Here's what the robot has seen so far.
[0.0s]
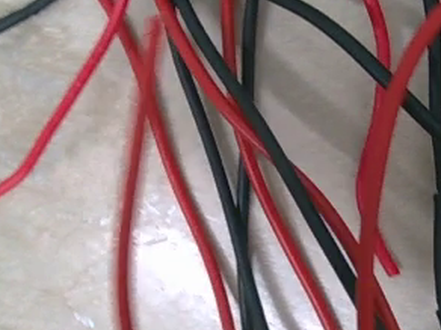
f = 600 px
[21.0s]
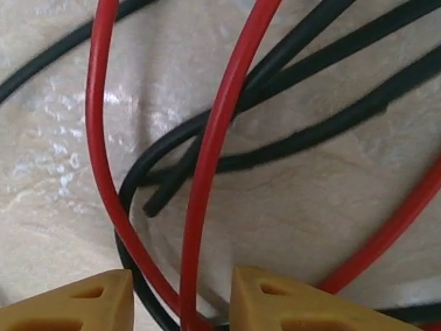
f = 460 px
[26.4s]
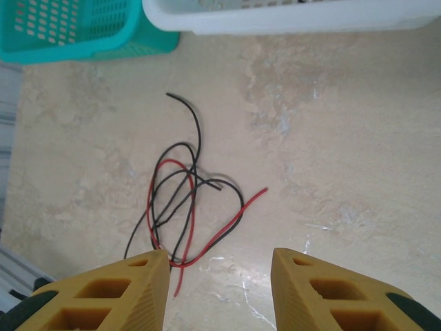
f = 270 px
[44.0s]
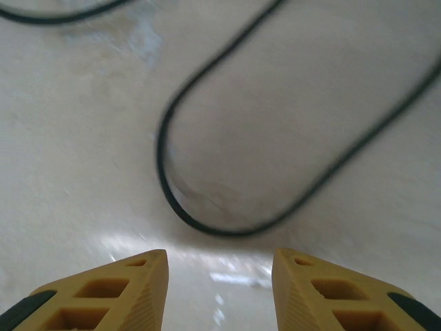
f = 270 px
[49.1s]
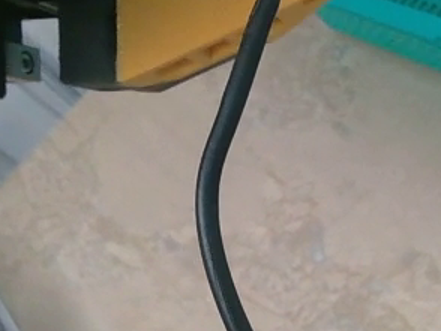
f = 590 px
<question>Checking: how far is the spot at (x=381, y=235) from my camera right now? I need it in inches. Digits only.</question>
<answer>15.4</answer>
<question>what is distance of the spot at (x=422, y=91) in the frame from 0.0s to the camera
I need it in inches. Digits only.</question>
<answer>5.2</answer>
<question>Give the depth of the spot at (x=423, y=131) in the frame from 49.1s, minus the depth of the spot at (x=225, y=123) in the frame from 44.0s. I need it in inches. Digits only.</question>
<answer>12.2</answer>
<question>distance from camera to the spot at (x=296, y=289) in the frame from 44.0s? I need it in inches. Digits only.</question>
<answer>2.7</answer>
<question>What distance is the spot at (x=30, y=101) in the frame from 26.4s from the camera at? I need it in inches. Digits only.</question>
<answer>20.2</answer>
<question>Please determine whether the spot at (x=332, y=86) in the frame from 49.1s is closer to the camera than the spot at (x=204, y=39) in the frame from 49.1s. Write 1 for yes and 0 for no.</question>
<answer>0</answer>
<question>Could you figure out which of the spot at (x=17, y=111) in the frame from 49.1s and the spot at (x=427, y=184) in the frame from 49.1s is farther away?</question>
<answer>spot at (x=17, y=111) in the frame from 49.1s</answer>
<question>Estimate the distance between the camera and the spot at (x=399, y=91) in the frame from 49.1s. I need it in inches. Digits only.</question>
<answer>17.5</answer>
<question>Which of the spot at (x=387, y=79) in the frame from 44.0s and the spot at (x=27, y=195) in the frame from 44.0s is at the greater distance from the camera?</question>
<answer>spot at (x=27, y=195) in the frame from 44.0s</answer>
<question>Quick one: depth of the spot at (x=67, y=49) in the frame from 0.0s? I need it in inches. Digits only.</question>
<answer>6.4</answer>
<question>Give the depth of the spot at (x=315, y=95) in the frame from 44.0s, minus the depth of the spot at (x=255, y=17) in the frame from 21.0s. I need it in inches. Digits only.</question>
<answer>1.4</answer>
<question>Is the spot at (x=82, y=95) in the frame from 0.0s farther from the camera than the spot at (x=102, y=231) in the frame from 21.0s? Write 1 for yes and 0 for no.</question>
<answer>1</answer>
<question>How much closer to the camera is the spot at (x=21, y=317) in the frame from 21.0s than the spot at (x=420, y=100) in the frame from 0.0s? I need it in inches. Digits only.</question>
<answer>2.3</answer>
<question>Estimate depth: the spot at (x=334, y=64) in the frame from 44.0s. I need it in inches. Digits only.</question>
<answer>3.9</answer>
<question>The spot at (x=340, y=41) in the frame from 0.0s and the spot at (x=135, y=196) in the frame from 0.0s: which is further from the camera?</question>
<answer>spot at (x=135, y=196) in the frame from 0.0s</answer>
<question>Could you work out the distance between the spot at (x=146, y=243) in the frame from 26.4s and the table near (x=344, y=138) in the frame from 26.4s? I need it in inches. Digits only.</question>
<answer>10.9</answer>
